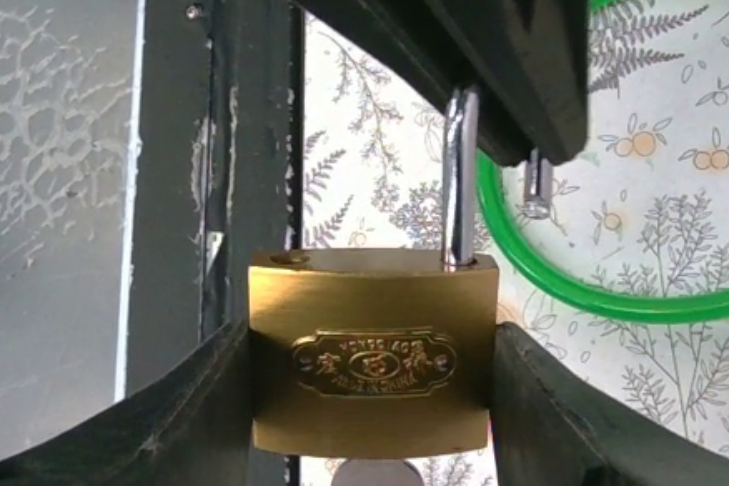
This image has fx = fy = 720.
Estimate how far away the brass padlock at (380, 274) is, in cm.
13.8
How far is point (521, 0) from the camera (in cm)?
12.1
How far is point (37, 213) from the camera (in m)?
0.522
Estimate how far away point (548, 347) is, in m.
0.366
